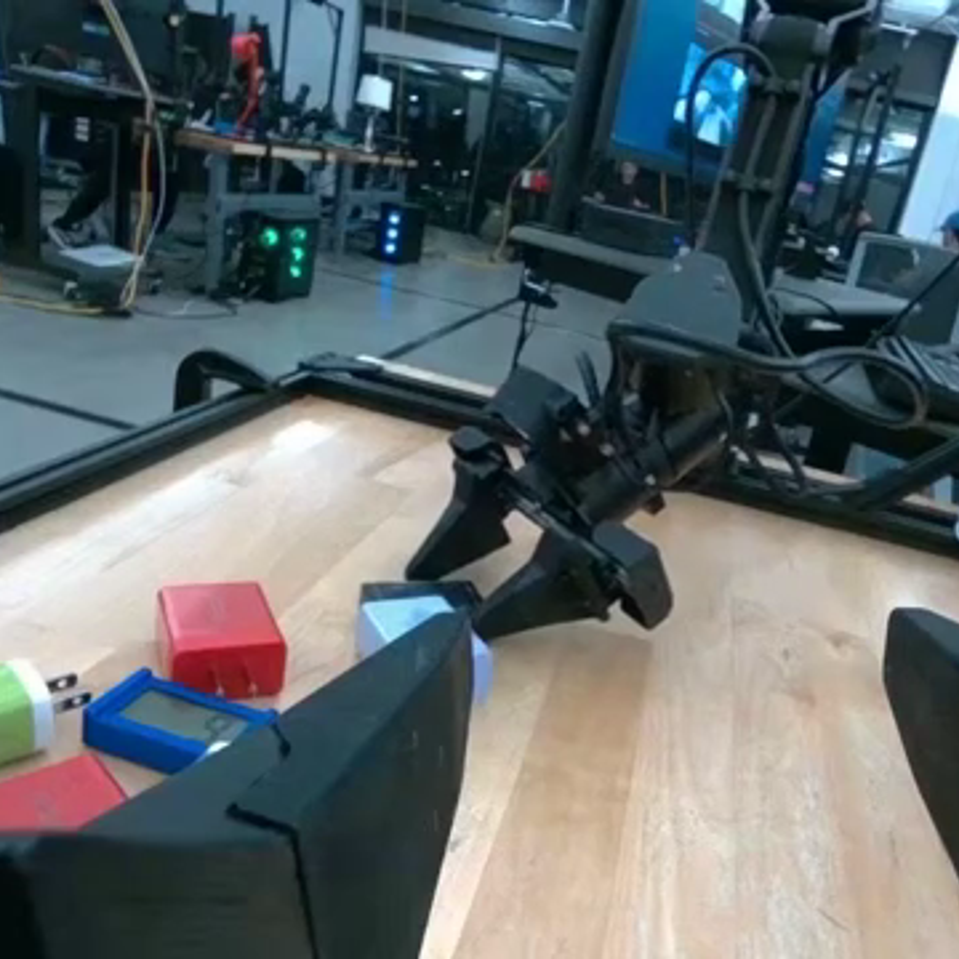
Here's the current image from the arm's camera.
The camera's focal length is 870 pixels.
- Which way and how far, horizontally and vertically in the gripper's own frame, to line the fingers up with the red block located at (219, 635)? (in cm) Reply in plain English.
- The in-plane displacement from the gripper axis to the red block located at (219, 635) amounts to 17.1 cm to the left and 12.8 cm down.
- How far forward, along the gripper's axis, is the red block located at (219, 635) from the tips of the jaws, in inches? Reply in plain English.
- For the fingertips to be even with the red block located at (219, 635), the arm must advance 8.9 in.
